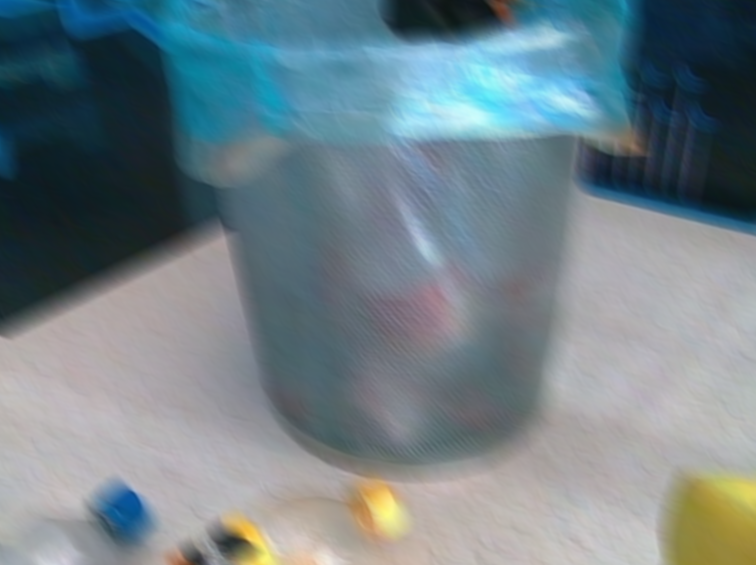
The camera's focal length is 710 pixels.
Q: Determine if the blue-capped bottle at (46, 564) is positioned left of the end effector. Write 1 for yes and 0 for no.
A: 1
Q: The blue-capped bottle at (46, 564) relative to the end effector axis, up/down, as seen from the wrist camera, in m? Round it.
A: down 0.24
